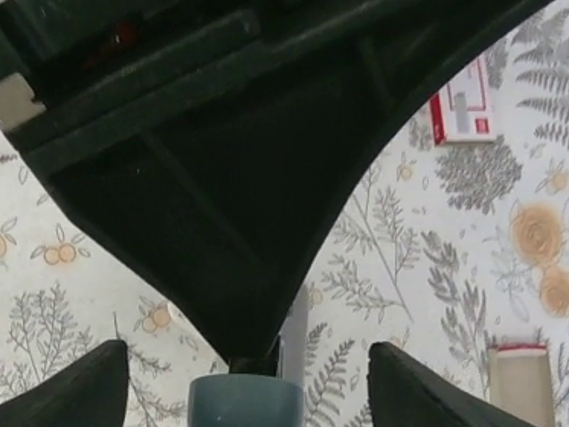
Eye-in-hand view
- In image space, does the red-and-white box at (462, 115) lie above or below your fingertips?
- The red-and-white box at (462, 115) appears above the fingertips in the photo.
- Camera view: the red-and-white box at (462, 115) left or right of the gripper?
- Right, that's it.
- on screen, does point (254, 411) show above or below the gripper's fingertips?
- Point (254, 411) appears below the gripper's fingertips in the frame.
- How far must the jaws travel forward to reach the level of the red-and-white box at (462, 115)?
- 9.4 inches in the pointing direction.
